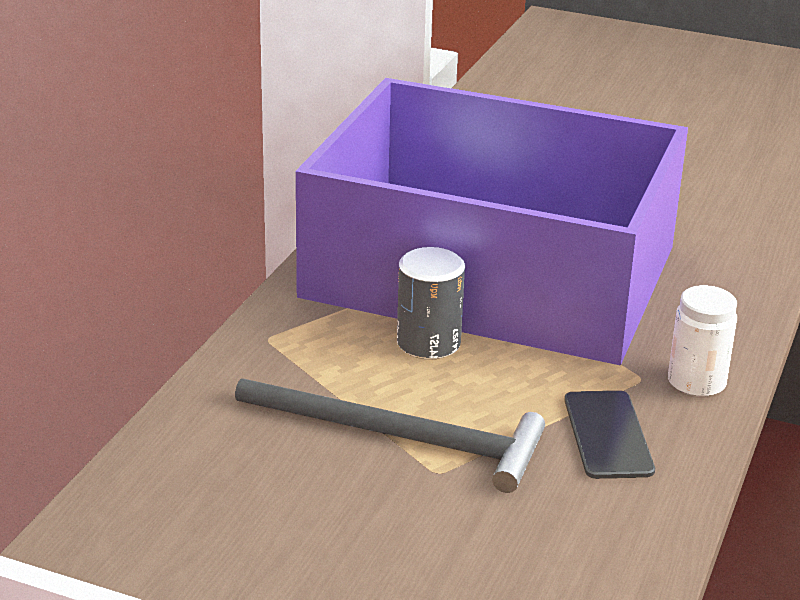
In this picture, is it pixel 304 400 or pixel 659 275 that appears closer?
pixel 304 400

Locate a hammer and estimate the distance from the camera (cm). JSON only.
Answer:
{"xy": [408, 427], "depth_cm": 162.0}

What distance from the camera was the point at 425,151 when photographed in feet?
6.74

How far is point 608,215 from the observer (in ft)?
6.59

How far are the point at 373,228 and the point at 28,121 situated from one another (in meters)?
2.49

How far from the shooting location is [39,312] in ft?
10.67

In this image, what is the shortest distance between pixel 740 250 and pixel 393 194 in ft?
1.69

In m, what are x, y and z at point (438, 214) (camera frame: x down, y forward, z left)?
(-0.097, 1.754, -0.044)

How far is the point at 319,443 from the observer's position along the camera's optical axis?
5.335 ft

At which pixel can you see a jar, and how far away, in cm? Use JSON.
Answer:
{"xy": [702, 341], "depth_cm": 167.5}

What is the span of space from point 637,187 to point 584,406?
0.40 m

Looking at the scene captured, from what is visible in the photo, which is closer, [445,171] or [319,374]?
[319,374]

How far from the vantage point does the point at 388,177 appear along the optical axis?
6.868 feet

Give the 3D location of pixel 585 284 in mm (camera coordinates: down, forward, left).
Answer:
(-17, 1732, -207)

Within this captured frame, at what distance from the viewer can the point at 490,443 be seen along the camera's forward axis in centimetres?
159.6

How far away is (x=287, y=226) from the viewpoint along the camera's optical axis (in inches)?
128.30

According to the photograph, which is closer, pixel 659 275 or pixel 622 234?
pixel 622 234

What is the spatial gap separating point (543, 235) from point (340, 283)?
0.877 ft

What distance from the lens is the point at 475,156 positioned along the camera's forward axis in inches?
80.02
